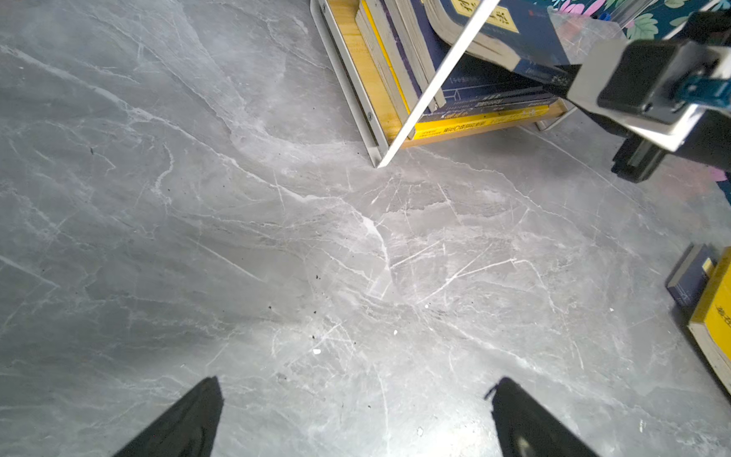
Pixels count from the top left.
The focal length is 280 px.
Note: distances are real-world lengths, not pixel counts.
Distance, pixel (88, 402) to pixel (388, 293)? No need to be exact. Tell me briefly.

About 21cm, straight-line.

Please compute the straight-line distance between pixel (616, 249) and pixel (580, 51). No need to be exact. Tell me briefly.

roughly 37cm

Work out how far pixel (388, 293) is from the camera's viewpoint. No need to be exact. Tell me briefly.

Roughly 25cm from the viewpoint.

